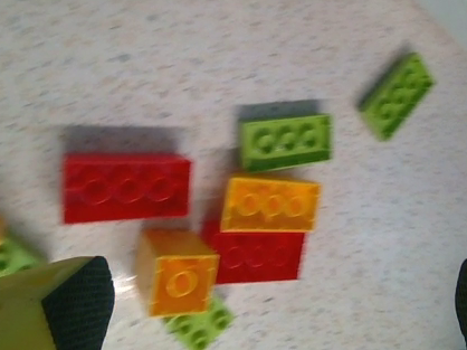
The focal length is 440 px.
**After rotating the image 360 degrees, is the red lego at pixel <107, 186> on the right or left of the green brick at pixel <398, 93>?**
Left.

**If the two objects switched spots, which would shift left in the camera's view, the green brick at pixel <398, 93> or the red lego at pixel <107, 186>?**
The green brick.

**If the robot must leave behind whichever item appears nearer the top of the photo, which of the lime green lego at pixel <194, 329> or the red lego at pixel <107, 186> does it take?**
The lime green lego.

